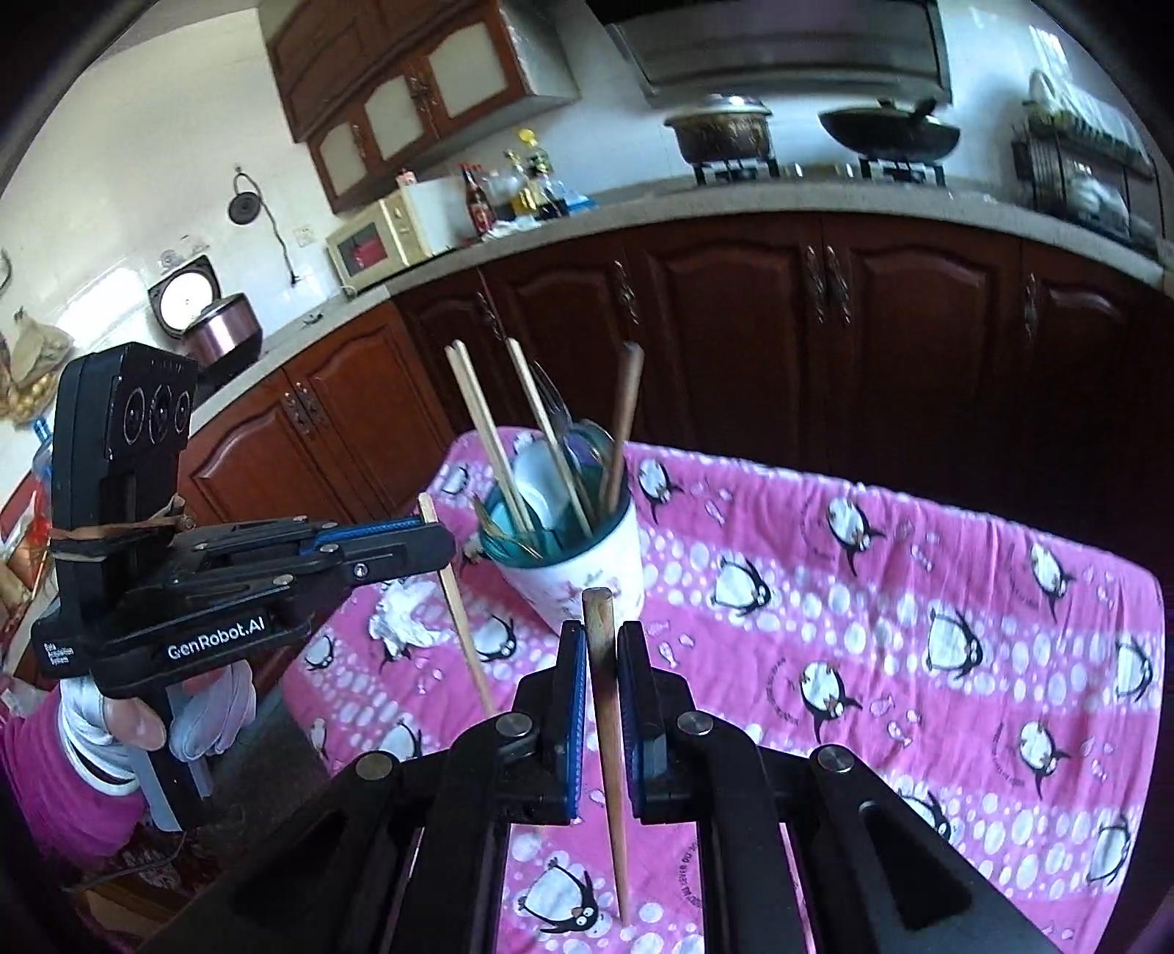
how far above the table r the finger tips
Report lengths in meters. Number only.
0.202
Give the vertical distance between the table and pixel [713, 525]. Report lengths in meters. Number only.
0.022
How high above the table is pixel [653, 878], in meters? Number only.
0.000
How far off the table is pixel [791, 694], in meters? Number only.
0.000
